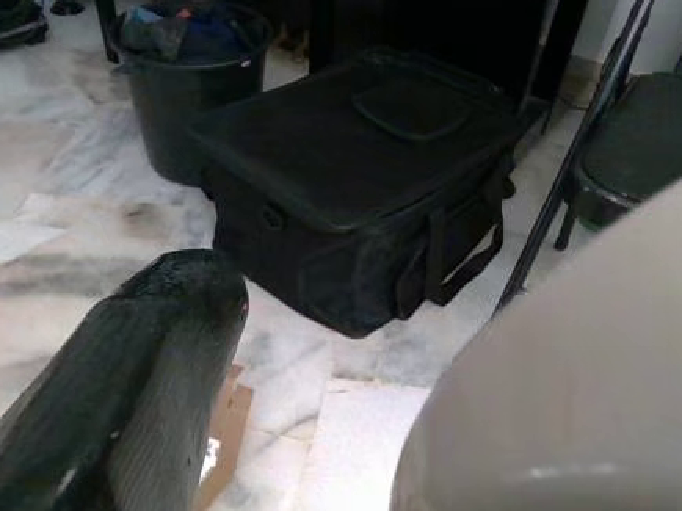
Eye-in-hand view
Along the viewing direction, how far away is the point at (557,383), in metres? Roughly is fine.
0.06 m

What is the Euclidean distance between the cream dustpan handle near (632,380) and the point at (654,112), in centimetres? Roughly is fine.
83 cm

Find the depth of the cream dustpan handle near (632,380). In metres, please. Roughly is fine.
0.06 m

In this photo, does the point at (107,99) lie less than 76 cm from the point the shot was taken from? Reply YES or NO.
NO

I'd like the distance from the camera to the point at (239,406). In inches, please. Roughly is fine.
31 in

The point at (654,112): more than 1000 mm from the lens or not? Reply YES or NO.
NO

